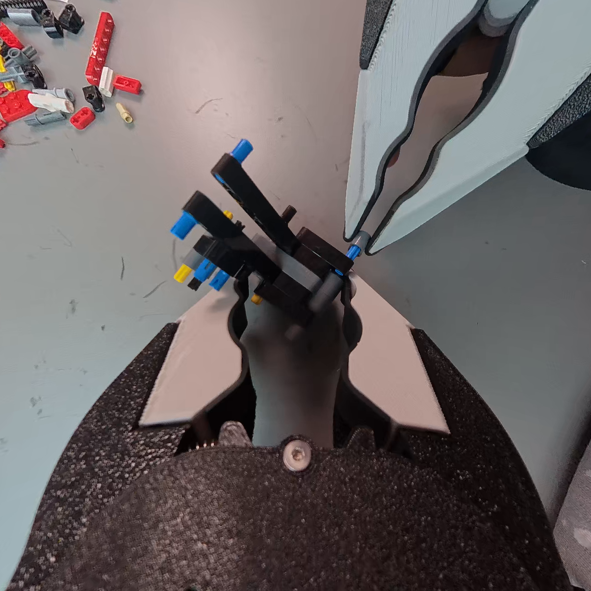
The grey tabletop at 223,80 from the spot at pixel 309,206, distance? Use centimeters.
Answer: Just about 11.2 centimeters.
i need the depth for the grey tabletop at 223,80
Use centimeters.
Answer: Maybe 17.6 centimeters.
How far off is the spot at pixel 469,49 from the spot at pixel 304,263? Use centimeters.
Answer: Close to 12.1 centimeters.
Which is the far one, the spot at pixel 469,49 or the spot at pixel 280,110?
Answer: The spot at pixel 280,110 is further away.
Estimate the true distance between the spot at pixel 553,293 and the spot at pixel 280,110. Use centimeters.
Answer: roughly 21.9 centimeters
Which is more close to camera, the spot at pixel 553,293 or the spot at pixel 304,263?
Answer: The spot at pixel 304,263, by the look of it.
Give me the depth of the spot at pixel 253,406. Use centimeters.
Answer: 14.4 centimeters, roughly.
Is the gap between the camera and the spot at pixel 309,206 smaller than 7 centimeters? Return a boolean.
Answer: false
